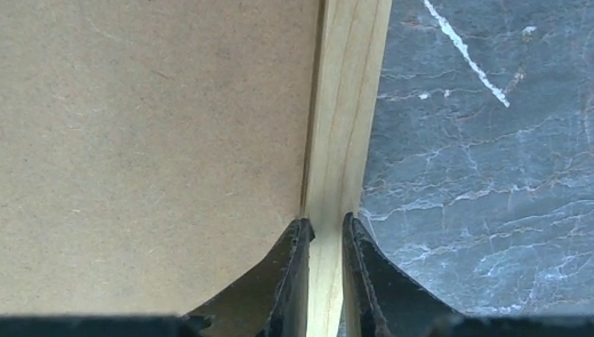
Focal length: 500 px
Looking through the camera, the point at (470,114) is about 151 mm away.
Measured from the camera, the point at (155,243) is 161 mm away.
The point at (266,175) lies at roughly 151 mm from the camera.
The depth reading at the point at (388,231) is 173 mm.
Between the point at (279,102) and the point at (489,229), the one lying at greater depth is the point at (489,229).
